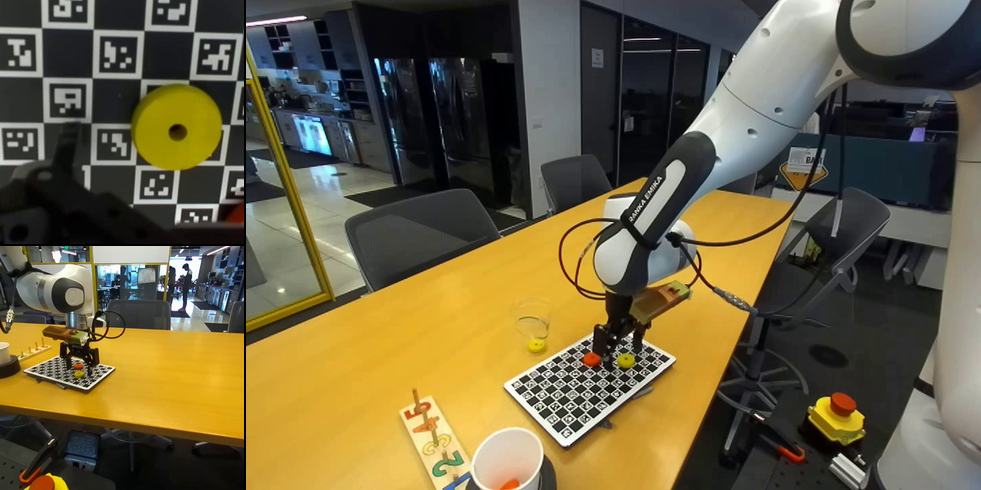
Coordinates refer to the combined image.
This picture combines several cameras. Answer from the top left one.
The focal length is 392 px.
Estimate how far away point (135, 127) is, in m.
0.156
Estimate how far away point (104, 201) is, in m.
0.095
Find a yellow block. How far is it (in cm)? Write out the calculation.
Pixel: (161, 128)
Endpoints: (131, 127), (222, 127)
Span in the image = 222 − 131 = 91 px
True span ≈ 3.7 cm
Distance = focal length × true span ÷ span in the image = 392 × 3.7 ÷ 91 = 15.9 cm
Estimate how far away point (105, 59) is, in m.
0.157
